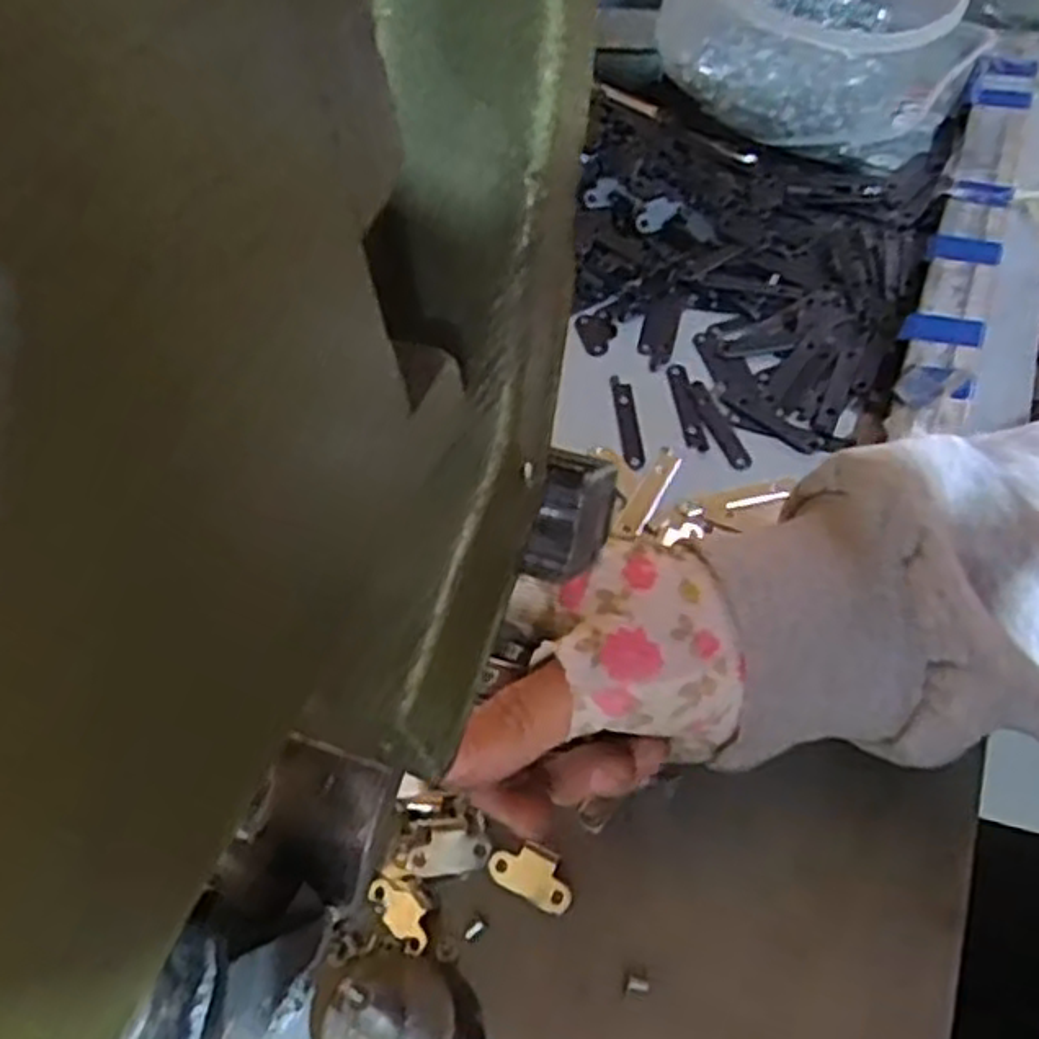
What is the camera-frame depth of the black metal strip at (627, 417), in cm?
44.6
